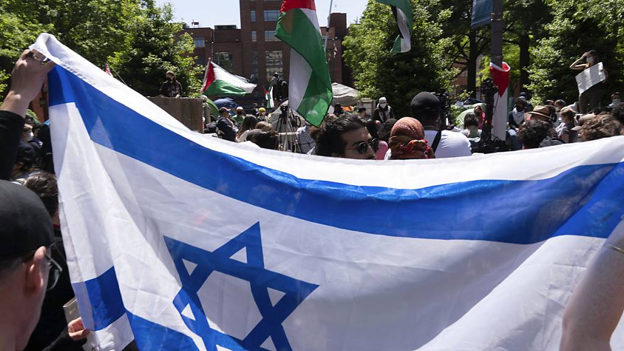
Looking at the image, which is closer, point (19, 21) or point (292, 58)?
point (292, 58)

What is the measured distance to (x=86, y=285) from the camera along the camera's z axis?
2.36 meters

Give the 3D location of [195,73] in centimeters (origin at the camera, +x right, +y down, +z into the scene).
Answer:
(-538, -471, 2612)

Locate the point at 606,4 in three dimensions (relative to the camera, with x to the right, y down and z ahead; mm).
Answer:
(7016, -4071, 13484)

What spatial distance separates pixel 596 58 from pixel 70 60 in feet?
38.7

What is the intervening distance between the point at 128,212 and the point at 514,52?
5375 centimetres

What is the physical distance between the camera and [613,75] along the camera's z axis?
55.3ft

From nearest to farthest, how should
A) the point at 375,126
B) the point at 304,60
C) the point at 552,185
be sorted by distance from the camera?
1. the point at 552,185
2. the point at 304,60
3. the point at 375,126

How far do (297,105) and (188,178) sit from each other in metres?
2.54

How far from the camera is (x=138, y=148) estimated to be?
2.62 meters

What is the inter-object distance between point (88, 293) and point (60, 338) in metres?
0.37

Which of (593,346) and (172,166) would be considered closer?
(593,346)

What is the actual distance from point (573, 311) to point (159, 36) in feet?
82.3

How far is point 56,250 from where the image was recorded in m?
2.63

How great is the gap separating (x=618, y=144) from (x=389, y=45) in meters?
16.1

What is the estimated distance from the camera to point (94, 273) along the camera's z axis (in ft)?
7.80

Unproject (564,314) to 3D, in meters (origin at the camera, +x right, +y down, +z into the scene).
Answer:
(0.70, 0.38, 1.56)

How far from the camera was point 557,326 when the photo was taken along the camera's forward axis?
1.75m

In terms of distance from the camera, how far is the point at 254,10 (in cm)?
7706

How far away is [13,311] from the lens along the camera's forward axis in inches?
56.9

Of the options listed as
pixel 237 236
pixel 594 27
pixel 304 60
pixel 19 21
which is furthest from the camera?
pixel 19 21

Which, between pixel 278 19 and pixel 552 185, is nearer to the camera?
pixel 552 185

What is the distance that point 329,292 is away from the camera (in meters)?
2.14
